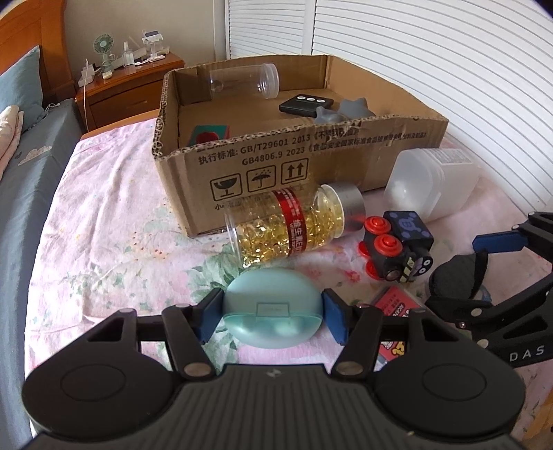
- Distance between the teal-red block at (209, 135) and the wooden nightstand at (128, 87) please
- It's about 93.7 cm.
- Distance between the cardboard box at (294, 163) and the black remote at (306, 104) please
- It's about 16.8 cm.
- depth from camera for the wooden nightstand
- 77.0 cm, roughly.
- What width must the gripper clear to close on the light teal oval case?
- Around 5.3 cm, I'd say.
- Depth check: which is nearer the camera, the cardboard box or the black remote?
- The cardboard box is the nearer one.
- depth check: the light teal oval case vs the teal-red block, which is farther
- The teal-red block is deeper.
